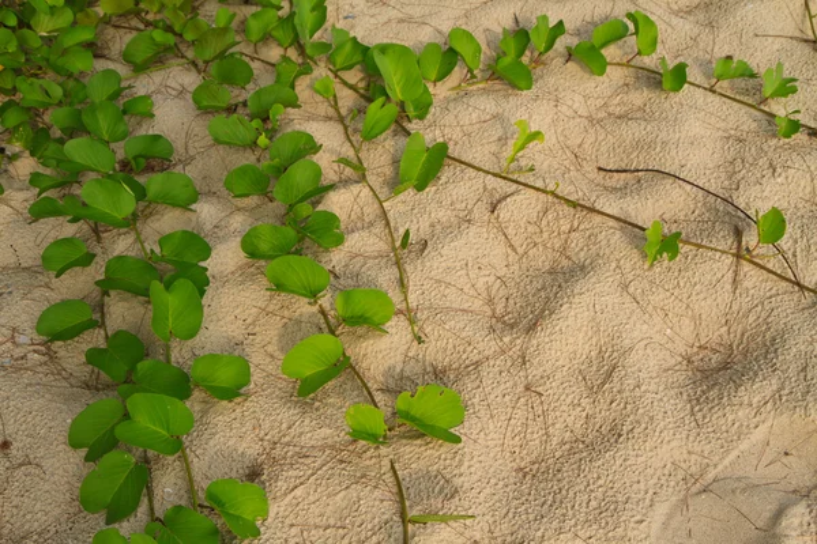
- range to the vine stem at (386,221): 110.3 centimeters
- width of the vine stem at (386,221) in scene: 0.6 centimeters
